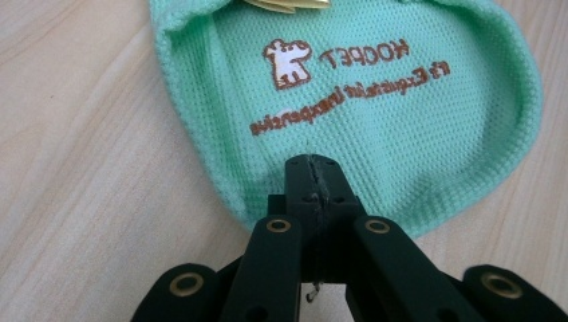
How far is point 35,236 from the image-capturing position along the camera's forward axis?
0.100 m

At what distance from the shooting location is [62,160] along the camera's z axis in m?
0.107

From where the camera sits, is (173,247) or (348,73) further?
(348,73)

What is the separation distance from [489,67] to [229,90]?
5.00 inches

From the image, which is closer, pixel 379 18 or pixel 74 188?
pixel 74 188

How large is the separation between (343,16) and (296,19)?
0.023m

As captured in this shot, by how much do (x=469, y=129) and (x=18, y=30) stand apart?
19.6cm

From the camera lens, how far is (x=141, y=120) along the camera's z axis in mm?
114

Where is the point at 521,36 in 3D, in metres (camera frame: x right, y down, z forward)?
(0.117, -0.061, 0.142)

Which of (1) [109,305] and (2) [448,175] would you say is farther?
(2) [448,175]

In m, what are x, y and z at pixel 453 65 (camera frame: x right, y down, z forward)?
(0.081, -0.046, 0.139)

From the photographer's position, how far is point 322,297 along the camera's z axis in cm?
9.0

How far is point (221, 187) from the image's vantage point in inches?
4.32

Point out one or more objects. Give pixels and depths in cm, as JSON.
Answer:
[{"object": "green cloth", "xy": [374, 101], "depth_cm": 12.8}]

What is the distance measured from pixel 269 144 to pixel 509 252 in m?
0.110

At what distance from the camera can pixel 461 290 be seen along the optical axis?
0.057 m

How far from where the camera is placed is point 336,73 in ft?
0.418

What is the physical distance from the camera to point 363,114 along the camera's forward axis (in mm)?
125
